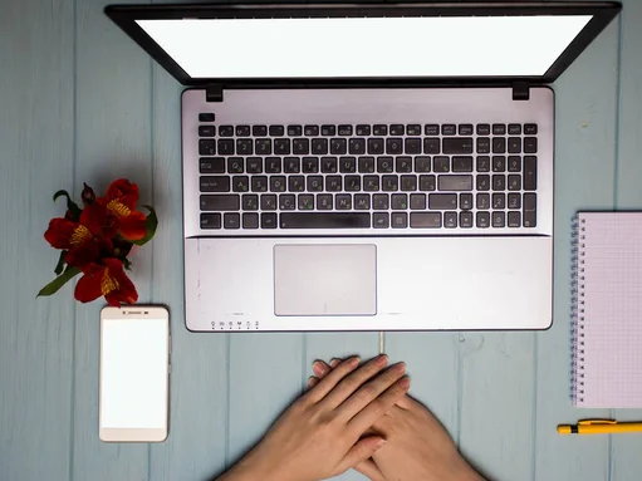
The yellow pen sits 69.8 centimetres from the camera.
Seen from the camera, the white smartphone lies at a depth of 70.6 centimetres.
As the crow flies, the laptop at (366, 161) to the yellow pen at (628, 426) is 39.6 centimetres.
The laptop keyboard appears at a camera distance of 66.5 centimetres.
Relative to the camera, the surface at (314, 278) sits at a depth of 67.5 centimetres.
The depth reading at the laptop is 66.5 centimetres.
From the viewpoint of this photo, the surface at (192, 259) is 67.1 centimetres away.
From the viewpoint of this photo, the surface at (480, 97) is 66.6 centimetres away.
